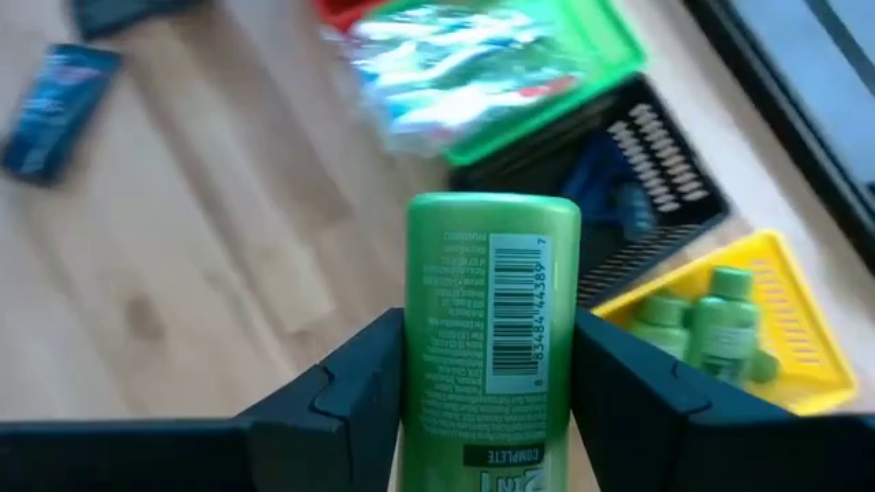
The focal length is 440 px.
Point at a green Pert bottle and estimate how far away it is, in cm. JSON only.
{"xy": [494, 241], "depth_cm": 8.0}
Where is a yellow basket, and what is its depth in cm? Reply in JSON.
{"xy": [812, 387], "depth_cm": 27.4}
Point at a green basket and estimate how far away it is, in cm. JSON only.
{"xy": [594, 34], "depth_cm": 30.7}
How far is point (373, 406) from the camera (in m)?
0.071
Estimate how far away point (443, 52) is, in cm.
25.7
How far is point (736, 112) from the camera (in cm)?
35.0
